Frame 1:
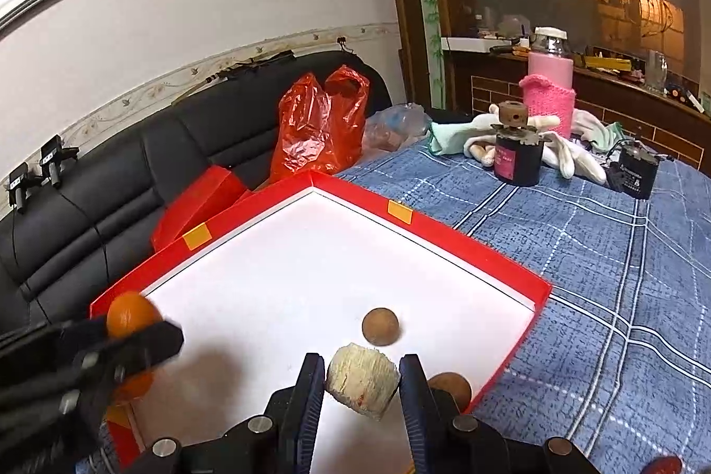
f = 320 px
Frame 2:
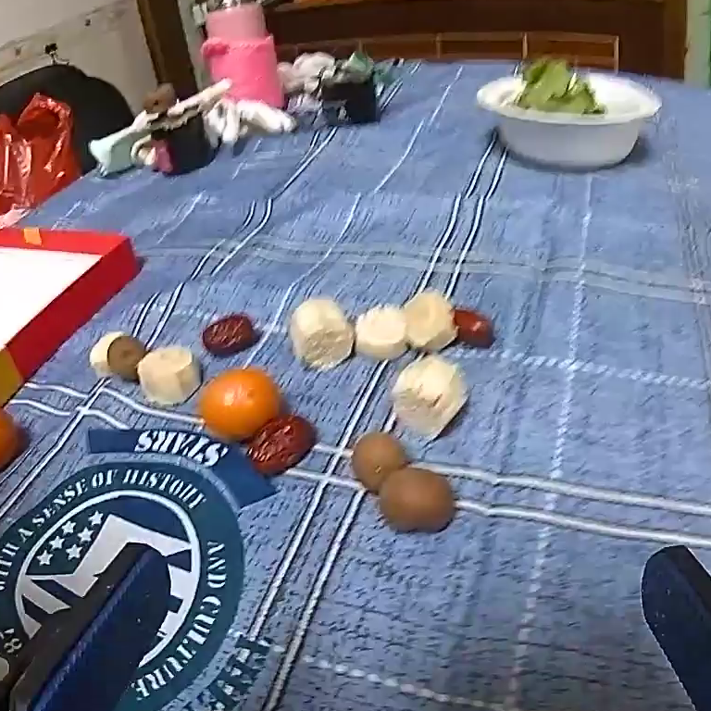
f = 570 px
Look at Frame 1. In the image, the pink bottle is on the right.
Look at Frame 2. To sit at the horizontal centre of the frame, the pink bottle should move right.
